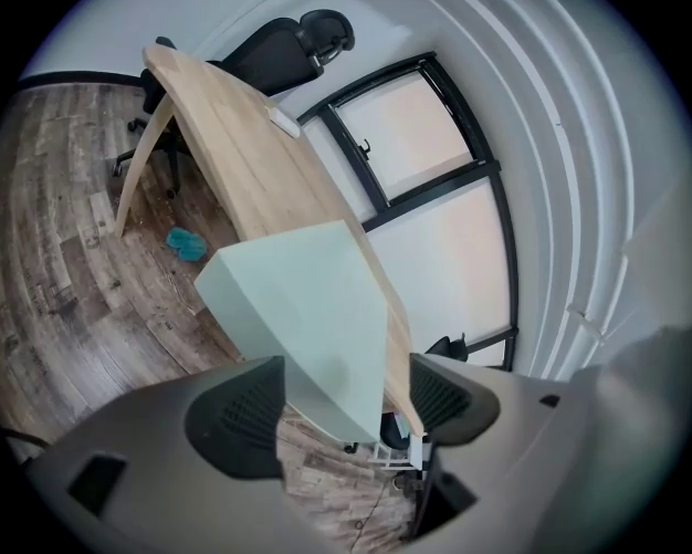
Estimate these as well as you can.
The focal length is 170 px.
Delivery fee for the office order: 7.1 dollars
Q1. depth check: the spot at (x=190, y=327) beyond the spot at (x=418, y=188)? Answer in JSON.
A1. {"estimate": false}

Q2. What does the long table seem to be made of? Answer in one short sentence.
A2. It seems to be made of light-coloured wood.

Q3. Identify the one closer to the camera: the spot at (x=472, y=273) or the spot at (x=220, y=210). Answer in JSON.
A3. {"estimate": "spot at (x=220, y=210)"}

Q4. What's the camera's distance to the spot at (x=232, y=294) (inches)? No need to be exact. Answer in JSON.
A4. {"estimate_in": 4}

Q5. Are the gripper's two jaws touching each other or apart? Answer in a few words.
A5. Apart

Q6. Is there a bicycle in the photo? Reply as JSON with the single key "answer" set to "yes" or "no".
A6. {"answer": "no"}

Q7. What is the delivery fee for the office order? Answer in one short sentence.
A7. The delivery fee is 7.1 dollars.

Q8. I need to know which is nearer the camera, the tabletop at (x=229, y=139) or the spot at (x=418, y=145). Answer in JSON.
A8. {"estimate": "tabletop at (x=229, y=139)"}

